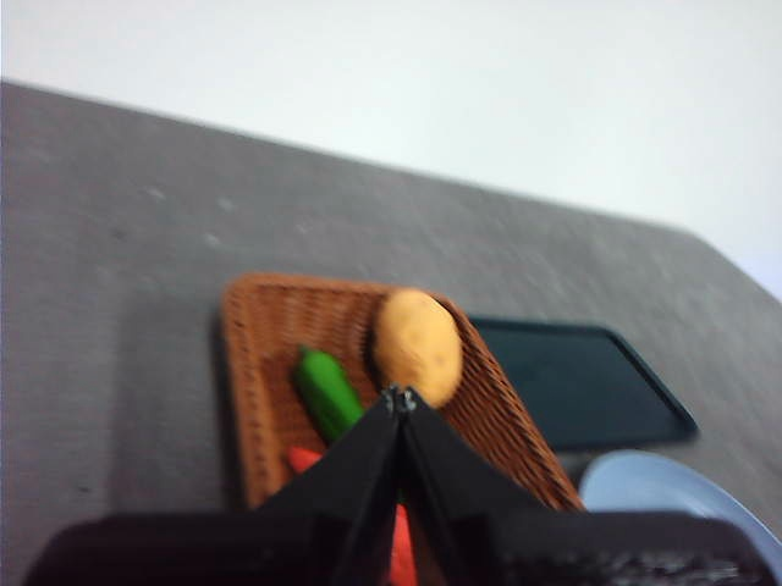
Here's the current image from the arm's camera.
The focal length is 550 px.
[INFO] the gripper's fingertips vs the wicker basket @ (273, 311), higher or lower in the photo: Lower.
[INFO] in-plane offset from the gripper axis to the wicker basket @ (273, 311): 9 cm to the left / 8 cm down.
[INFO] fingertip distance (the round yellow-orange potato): 27 cm.
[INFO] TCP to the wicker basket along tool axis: 27 cm.
